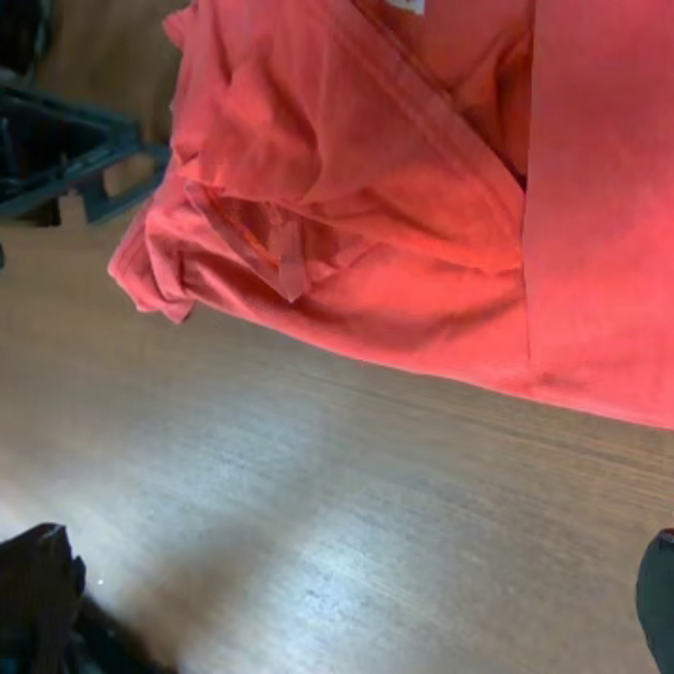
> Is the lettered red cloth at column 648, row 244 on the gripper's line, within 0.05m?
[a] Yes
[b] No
b
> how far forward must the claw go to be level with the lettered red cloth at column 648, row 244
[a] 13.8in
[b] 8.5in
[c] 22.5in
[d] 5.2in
d
